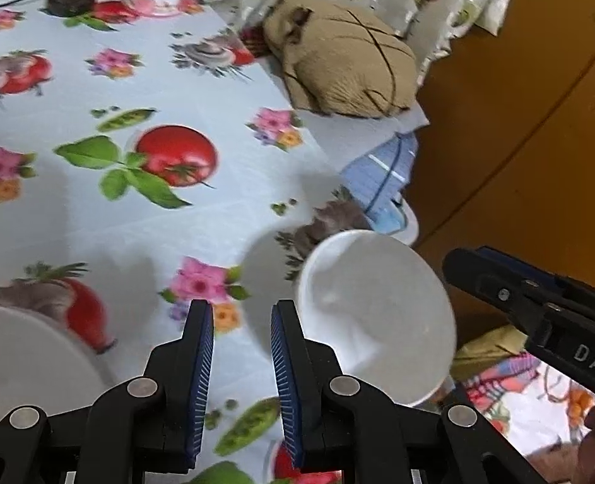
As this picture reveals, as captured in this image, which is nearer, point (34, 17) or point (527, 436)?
point (34, 17)

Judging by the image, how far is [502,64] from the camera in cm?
73.3

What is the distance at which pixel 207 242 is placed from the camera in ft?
0.86

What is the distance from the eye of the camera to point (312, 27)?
22.18 inches

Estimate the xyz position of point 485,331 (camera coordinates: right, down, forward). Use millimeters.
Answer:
(509, 242, 937)

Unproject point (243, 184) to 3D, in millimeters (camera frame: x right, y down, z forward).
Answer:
(-43, -46, 302)

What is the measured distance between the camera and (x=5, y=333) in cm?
12.3

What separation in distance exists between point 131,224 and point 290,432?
0.21 m

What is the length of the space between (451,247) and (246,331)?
0.90 metres

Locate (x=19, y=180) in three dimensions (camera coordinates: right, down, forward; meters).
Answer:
(-0.196, -0.042, 0.222)

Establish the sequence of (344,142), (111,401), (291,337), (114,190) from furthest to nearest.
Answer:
1. (344,142)
2. (114,190)
3. (291,337)
4. (111,401)

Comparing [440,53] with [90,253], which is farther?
[440,53]

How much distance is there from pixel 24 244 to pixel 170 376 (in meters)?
0.19

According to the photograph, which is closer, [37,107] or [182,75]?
[37,107]

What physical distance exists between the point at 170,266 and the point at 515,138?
83.5 cm

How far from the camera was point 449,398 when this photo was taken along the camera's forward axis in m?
0.27

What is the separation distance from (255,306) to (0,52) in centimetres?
35.2

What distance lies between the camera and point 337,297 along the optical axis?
262mm

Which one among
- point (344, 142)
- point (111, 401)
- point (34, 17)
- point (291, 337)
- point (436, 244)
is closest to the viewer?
point (111, 401)

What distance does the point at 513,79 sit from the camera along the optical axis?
727 millimetres

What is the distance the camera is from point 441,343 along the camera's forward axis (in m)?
0.23

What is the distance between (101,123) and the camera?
0.910 ft

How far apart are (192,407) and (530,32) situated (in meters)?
0.93
